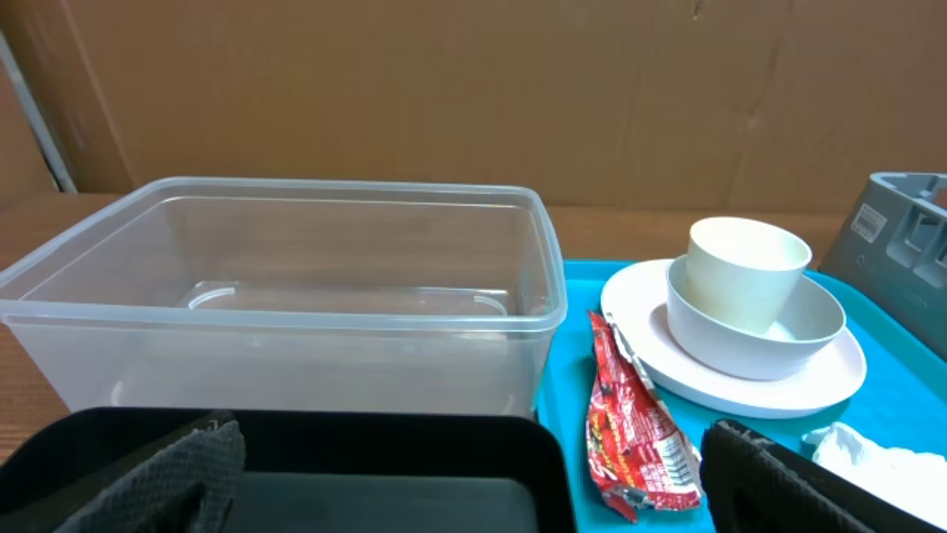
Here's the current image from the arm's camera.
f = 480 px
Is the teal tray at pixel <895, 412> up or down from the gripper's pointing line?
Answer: down
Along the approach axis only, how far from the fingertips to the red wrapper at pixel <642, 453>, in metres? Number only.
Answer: 0.132
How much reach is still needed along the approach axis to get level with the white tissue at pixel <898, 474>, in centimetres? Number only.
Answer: 10.1
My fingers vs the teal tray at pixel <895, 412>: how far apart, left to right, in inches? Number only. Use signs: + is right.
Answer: +11.3
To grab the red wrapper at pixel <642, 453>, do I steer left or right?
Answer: right
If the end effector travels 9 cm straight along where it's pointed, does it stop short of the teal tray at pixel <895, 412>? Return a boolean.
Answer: true
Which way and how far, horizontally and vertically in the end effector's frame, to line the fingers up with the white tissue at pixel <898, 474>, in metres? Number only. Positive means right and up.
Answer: +0.216, -0.128
